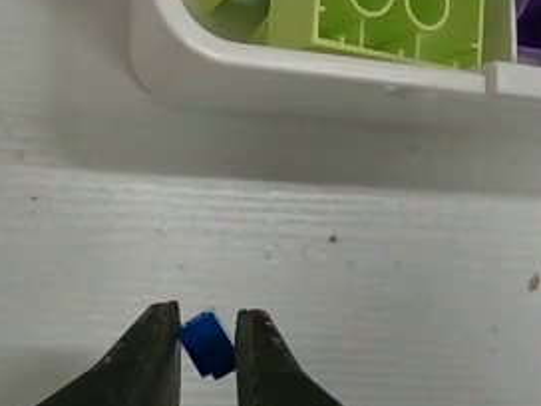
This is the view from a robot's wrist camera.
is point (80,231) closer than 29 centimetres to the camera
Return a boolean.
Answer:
True
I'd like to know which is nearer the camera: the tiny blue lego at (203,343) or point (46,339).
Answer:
The tiny blue lego at (203,343) is in front.
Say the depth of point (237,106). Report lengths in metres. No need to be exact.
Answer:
It's about 0.20 metres away.
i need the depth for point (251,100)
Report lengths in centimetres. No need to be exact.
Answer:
Approximately 18 centimetres.
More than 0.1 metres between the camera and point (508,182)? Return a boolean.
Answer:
True
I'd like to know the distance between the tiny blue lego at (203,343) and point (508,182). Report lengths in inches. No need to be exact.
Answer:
5 inches
